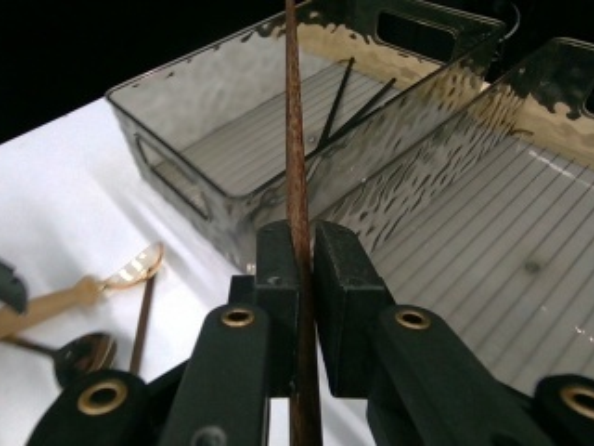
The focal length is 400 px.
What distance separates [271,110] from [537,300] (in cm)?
25.6

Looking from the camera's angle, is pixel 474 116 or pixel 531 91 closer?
pixel 474 116

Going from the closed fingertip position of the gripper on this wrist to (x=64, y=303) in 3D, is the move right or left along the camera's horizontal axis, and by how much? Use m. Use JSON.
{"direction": "left", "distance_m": 0.143}

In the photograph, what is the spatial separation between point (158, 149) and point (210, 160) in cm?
9.3

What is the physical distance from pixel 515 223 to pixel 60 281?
30.9cm

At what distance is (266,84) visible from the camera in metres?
0.375

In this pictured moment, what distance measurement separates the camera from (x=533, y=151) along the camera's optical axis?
0.328 metres

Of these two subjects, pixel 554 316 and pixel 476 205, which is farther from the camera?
pixel 476 205

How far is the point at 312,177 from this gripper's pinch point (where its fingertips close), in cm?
12.2

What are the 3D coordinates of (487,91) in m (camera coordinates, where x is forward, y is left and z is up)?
(0.256, -0.115, 0.080)

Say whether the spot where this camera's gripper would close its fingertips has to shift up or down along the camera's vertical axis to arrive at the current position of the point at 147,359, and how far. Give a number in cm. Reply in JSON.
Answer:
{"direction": "down", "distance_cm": 7.2}

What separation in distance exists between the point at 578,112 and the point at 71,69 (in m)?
0.526

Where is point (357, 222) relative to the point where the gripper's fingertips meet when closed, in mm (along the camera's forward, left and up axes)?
(111, -33, 7)

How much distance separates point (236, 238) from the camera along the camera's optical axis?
0.231 metres

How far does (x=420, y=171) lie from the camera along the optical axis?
249 mm

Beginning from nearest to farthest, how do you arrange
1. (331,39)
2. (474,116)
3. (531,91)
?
(474,116)
(531,91)
(331,39)

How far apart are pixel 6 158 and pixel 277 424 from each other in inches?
13.23

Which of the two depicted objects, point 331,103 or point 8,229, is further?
point 331,103

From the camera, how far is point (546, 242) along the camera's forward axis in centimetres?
27.1

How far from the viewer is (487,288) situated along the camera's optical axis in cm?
24.9

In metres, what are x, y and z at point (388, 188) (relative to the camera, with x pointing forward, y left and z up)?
(0.230, -0.050, 0.019)

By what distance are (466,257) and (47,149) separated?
361 millimetres

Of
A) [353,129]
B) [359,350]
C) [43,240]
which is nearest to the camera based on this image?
[359,350]

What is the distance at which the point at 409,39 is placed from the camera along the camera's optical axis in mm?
388

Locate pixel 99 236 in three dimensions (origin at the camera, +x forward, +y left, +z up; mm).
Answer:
(286, 146, -10)

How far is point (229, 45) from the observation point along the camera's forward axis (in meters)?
0.325

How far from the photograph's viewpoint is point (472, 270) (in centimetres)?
25.8
